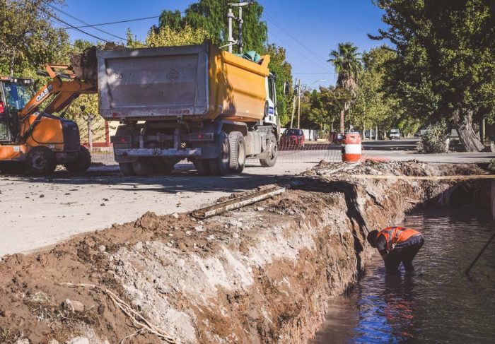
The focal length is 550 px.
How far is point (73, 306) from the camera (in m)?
3.26
